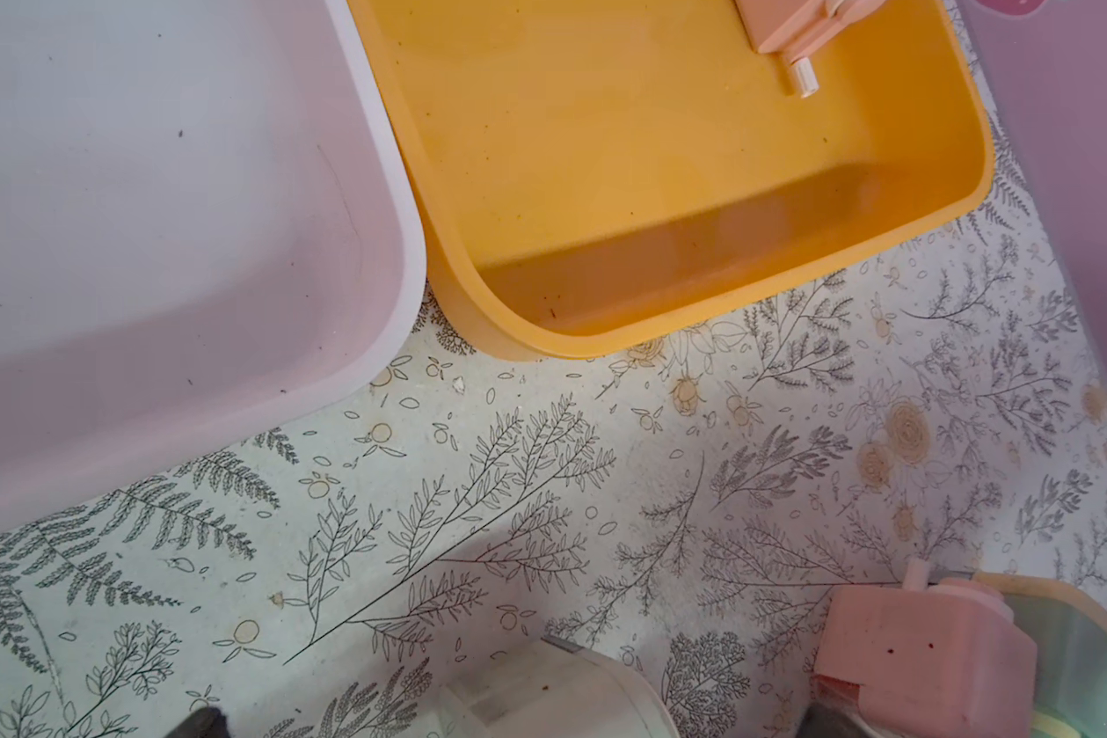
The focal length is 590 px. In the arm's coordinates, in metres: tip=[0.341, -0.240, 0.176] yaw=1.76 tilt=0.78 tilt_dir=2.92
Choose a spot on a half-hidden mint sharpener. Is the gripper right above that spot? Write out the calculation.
Half-hidden mint sharpener: at (1074, 670)
Going straight down, the gripper lands at: (382, 612)
Error right in the image ≈ 0.309 m
Error up in the image ≈ -0.030 m
Image right, in the arm's axes = (cos(yaw), sin(yaw)) = (cos(1.76), sin(1.76)) = (-0.188, 0.982)
Image up, in the arm's axes = (-sin(yaw), cos(yaw)) = (-0.982, -0.188)
Move = error right × image right + error up × image up = 0.309 × (-0.188, 0.982) + (-0.030) × (-0.982, -0.188) = (-0.029, 0.309) m
Target = tip + move = (0.341, -0.240) + (-0.029, 0.309) = (0.312, 0.069) m
Length of the move = √((-0.029)² + 0.309²) = 0.310 m
Lined up (within 0.02 m)? 0.310 ≥ 0.02, so no
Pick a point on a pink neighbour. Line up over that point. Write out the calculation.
Pink neighbour: at (925, 687)
Going straight down, the gripper lands at: (382, 612)
Error right in the image ≈ 0.230 m
Error up in the image ≈ -0.033 m
Image right, in the arm's axes = (cos(yaw), sin(yaw)) = (cos(1.76), sin(1.76)) = (-0.188, 0.982)
Image up, in the arm's axes = (-sin(yaw), cos(yaw)) = (-0.982, -0.188)
Move = error right × image right + error up × image up = 0.230 × (-0.188, 0.982) + (-0.033) × (-0.982, -0.188) = (-0.011, 0.232) m
Target = tip + move = (0.341, -0.240) + (-0.011, 0.232) = (0.330, -0.008) m
Length of the move = √((-0.011)² + 0.232²) = 0.232 m
Lined up before the move (within 0.02 m)? 0.232 ≥ 0.02, so no
